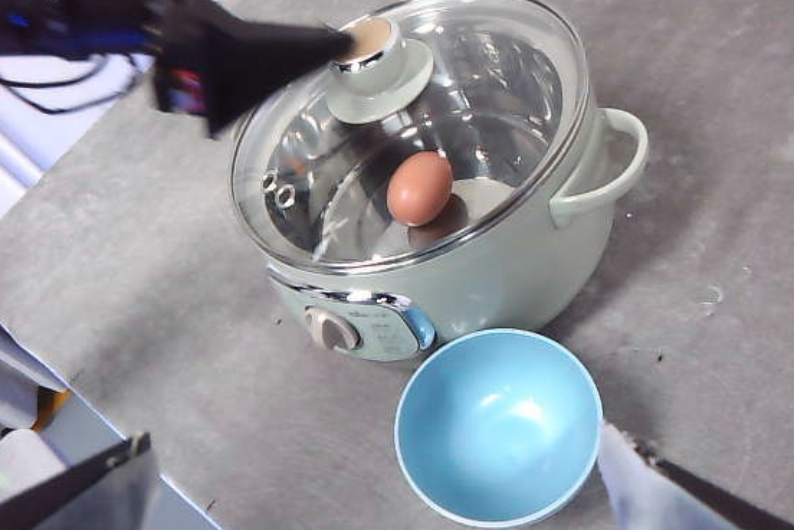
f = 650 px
Operator: How much should the claw move across and up or down to aim at the egg, in cm?
Robot: right by 2.5 centimeters; up by 0.2 centimeters
Operator: Say the depth of the lid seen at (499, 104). Answer in cm.
Robot: about 45.1 centimeters
Operator: What's the along-axis gap between the gripper tips and the egg, in cm?
Robot: about 33.4 centimeters
Operator: Side of the lid with respect to the end effector: left or right?
Robot: right
